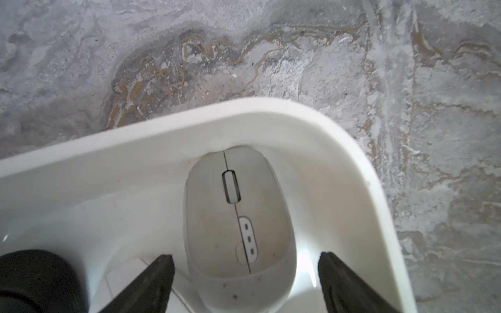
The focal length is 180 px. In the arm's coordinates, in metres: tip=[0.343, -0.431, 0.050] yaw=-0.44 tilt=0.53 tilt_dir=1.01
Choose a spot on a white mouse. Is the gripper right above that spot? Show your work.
White mouse: pixel (239, 235)
Spot straight below the gripper: (246, 259)
Error right in the image ≈ -0.004 m
Error up in the image ≈ 0.014 m
Image right, in the arm's axes = (cos(yaw), sin(yaw)) = (cos(-0.44), sin(-0.44)) = (0.905, -0.426)
Image up, in the arm's axes = (-sin(yaw), cos(yaw)) = (0.426, 0.905)
Move = error right × image right + error up × image up = -0.004 × (0.905, -0.426) + 0.014 × (0.426, 0.905) = (0.002, 0.014) m
Target = tip + move = (0.343, -0.431) + (0.002, 0.014) = (0.345, -0.417) m
Length of the move = √(0.002² + 0.014²) = 0.014 m
Lined up (within 0.02 m)? 0.014 < 0.02, so yes
